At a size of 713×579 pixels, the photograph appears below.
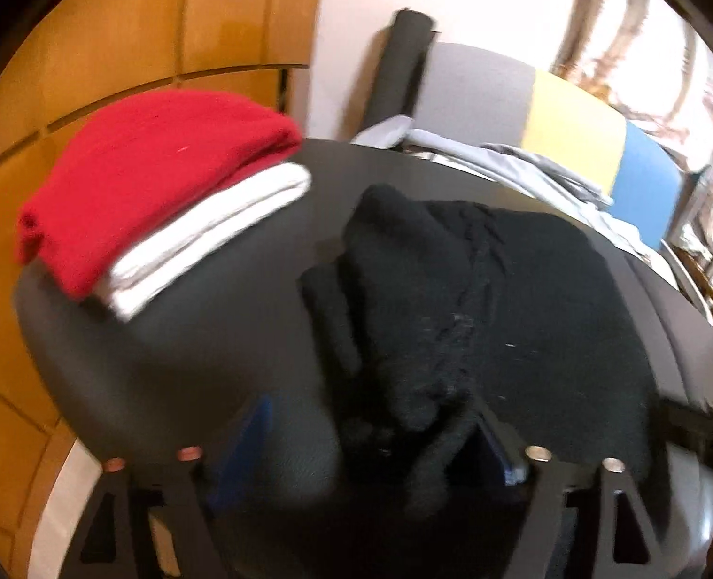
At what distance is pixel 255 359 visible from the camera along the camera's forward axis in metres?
0.155

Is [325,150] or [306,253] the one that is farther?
[325,150]

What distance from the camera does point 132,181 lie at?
14.6cm

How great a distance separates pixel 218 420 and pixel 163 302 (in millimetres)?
105

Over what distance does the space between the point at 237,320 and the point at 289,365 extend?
0.159 ft

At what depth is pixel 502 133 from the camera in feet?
2.493

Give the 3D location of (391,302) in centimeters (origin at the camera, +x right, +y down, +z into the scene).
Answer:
(1.7, 0.6, 14.3)

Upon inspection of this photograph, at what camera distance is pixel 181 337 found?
158 millimetres

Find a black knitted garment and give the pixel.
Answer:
[480,314]

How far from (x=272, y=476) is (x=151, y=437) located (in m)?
0.071

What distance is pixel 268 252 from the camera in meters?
0.225

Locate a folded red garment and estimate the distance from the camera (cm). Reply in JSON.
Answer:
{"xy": [147, 173], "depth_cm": 15.4}

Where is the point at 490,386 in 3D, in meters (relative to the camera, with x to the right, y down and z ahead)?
(0.075, 0.053, 0.143)

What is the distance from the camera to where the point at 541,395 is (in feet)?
0.452

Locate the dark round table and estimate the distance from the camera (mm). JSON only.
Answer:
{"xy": [198, 343], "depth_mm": 157}

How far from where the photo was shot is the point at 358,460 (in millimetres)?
115

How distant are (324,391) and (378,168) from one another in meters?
0.341

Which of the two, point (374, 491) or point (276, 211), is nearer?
point (374, 491)

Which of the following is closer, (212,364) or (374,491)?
(374,491)

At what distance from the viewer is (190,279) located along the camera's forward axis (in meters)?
0.196
